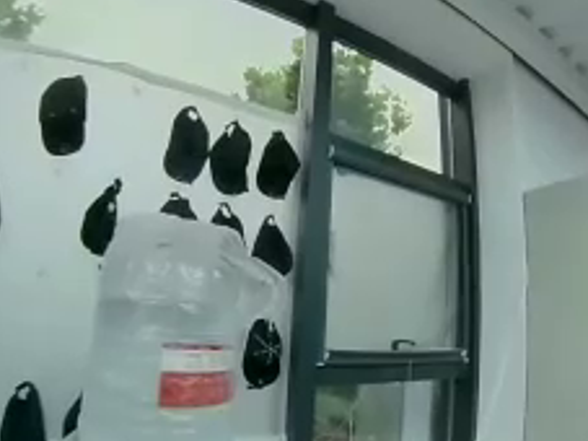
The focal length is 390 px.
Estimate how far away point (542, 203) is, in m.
1.551
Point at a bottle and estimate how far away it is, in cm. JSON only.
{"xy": [169, 367], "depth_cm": 55.7}
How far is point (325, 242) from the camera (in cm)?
139.0
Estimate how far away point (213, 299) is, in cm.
61.0
